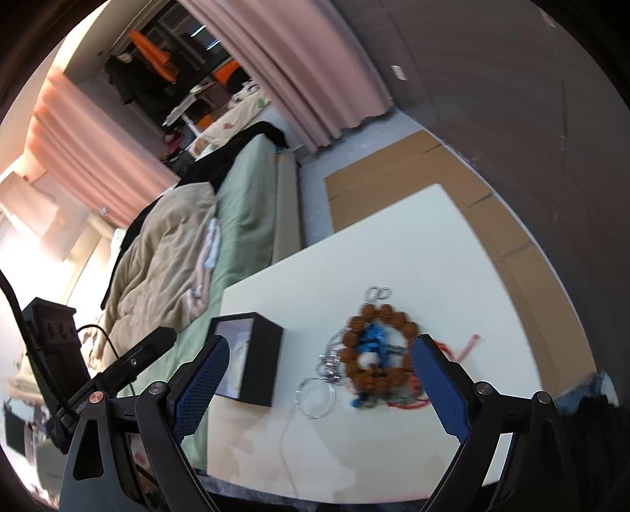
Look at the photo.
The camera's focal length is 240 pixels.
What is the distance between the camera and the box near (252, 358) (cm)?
about 27.0 centimeters
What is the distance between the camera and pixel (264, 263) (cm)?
about 69.2 centimeters
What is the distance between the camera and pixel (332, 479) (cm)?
about 18.1 centimeters
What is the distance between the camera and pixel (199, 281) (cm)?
about 53.4 centimeters
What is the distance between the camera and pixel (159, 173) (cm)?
about 153.3 centimeters
